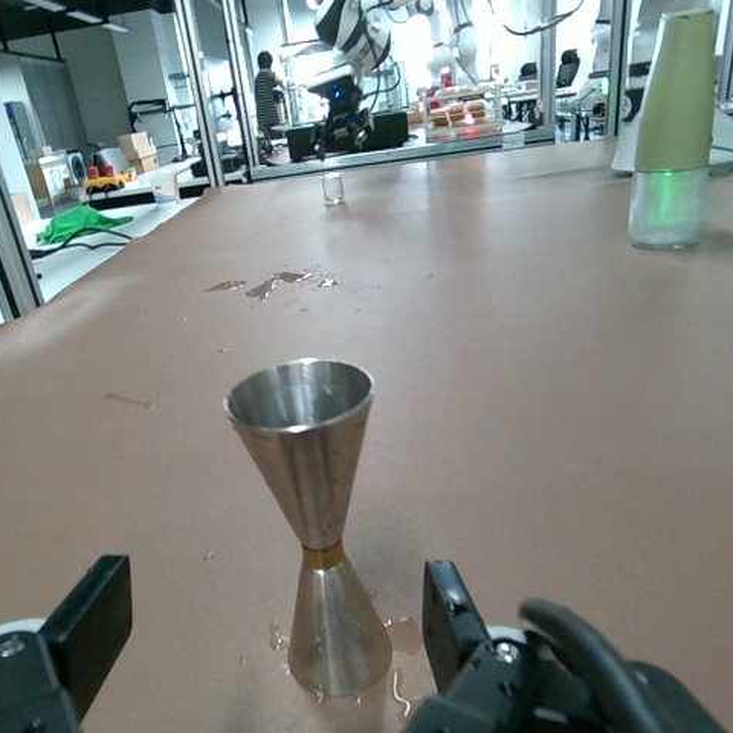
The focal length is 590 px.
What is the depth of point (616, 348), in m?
0.447
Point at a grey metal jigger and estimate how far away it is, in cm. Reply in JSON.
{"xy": [300, 413], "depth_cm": 20.2}
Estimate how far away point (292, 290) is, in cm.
70.9
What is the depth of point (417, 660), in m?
0.228
